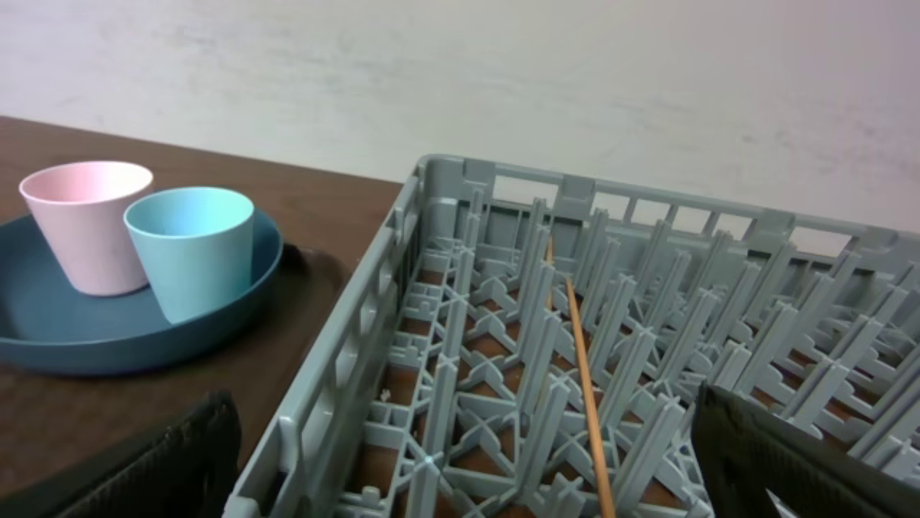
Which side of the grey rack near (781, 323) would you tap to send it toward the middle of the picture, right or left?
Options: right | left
right
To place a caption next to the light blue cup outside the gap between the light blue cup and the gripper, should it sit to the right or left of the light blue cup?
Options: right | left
left
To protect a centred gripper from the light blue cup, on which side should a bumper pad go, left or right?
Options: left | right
left
